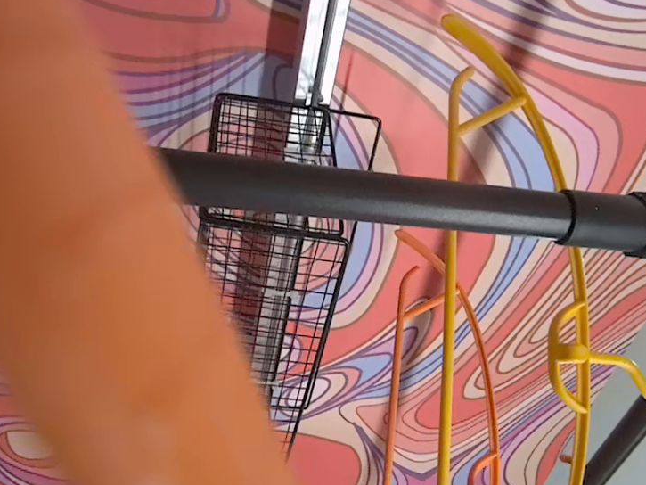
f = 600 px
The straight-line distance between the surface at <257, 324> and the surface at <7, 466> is 416 mm.
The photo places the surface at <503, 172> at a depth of 586 mm.
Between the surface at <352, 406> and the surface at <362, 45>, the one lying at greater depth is the surface at <352, 406>.
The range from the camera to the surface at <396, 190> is 268 mm.
